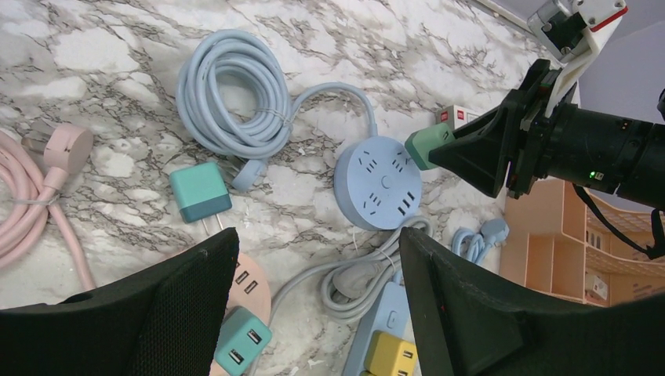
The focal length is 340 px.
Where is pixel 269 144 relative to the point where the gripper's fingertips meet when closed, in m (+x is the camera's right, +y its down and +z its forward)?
(-0.053, -0.062, 0.163)

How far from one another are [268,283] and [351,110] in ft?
0.730

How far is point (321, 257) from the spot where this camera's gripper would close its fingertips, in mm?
228

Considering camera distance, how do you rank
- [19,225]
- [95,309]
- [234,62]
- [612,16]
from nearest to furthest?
[95,309] → [612,16] → [19,225] → [234,62]

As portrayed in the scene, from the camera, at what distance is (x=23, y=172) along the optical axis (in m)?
0.238

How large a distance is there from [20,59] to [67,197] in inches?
4.39

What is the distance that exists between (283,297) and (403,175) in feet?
0.636

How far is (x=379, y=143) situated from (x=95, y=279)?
300 millimetres

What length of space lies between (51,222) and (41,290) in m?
0.051

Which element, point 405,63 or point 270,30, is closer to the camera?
point 270,30

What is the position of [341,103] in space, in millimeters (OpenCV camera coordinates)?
(7, -107, 407)

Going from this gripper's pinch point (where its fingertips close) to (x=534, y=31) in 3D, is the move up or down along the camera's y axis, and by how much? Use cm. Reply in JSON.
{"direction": "up", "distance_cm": 12.6}

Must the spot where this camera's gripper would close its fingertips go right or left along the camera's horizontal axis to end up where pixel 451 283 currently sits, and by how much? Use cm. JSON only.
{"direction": "right", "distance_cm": 3.7}

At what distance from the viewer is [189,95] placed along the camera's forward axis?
0.270 meters

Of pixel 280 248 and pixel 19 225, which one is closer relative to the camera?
pixel 19 225

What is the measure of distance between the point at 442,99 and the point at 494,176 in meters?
0.231

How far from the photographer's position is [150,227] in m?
0.291

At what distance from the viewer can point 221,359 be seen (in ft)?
0.783

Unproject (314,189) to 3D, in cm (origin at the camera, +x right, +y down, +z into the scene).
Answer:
(-2.3, -0.3, 37.5)

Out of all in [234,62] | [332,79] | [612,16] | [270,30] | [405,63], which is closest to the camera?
[612,16]

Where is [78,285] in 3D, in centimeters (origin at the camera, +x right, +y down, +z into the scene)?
(-20.0, 7.3, 26.1)

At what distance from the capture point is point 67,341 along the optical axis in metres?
0.053

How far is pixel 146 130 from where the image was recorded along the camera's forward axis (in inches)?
11.73

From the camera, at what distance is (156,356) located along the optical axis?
7.9 cm

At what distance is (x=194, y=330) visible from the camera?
0.329 feet

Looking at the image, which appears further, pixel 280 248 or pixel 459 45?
pixel 459 45

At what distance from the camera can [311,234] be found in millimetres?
367
